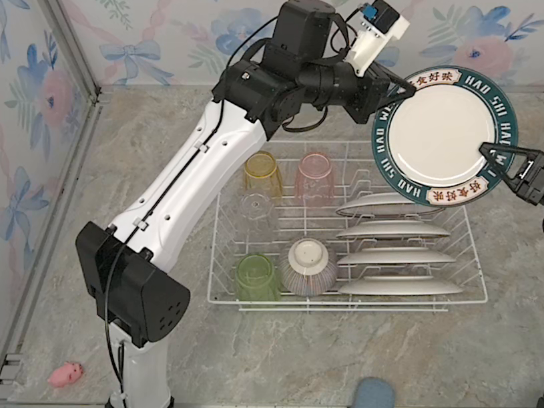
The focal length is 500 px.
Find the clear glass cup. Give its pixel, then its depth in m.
(255, 215), 0.864 m
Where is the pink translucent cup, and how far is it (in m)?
(312, 188), 0.959 m
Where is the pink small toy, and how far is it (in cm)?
(67, 370), 81.0 cm
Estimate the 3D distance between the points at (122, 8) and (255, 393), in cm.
81.8
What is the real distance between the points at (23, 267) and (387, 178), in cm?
74.6
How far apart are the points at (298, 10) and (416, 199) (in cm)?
32.8
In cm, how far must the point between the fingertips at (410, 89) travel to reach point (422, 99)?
2.1
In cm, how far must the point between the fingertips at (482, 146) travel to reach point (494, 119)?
4.1
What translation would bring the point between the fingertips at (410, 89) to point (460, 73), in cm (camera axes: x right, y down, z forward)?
6.4, -2.0, -1.5
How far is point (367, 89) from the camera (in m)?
0.618
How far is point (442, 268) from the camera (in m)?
0.924
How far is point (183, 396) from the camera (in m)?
0.803
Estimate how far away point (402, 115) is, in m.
0.699
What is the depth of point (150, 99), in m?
1.212
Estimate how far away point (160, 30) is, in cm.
113.7
